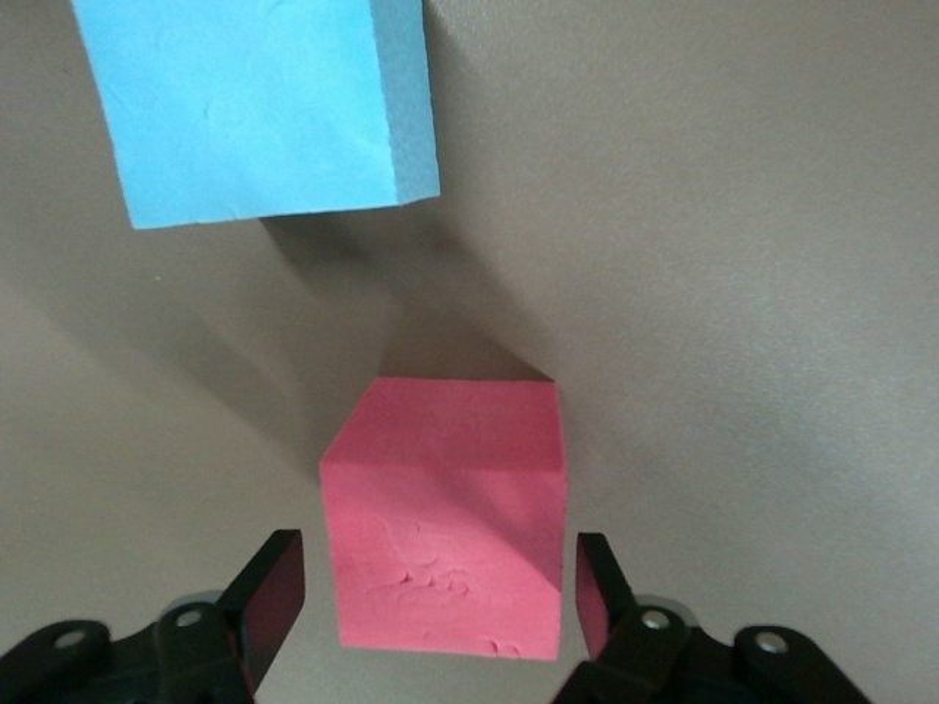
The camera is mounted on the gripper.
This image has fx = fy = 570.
Q1. From the camera's view, a person staring at the light blue block at pixel (253, 109) hears 'look at the pink block at pixel (445, 473)'. Which way do they turn, right or left? Answer in JSON.
A1. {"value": "right"}

Q2. Sweeping your eyes left to right across the picture, which one do you see second, the pink block at pixel (445, 473) or the light blue block at pixel (253, 109)? Answer in JSON.
A2. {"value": "the pink block"}

